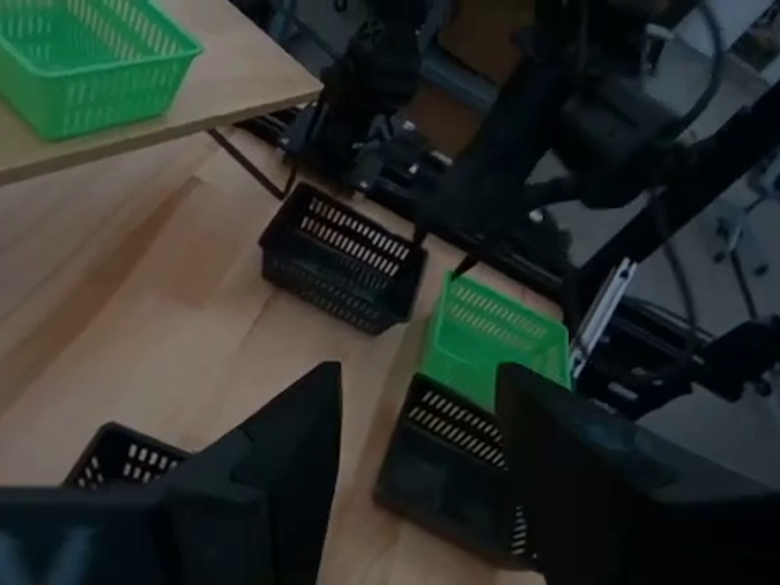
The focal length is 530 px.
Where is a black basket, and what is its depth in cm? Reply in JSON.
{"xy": [338, 260], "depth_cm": 57.4}
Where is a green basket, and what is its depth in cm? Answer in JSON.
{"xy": [101, 43], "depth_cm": 38.6}
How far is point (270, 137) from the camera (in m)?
0.65
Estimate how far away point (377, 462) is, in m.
0.45
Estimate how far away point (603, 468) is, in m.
0.07
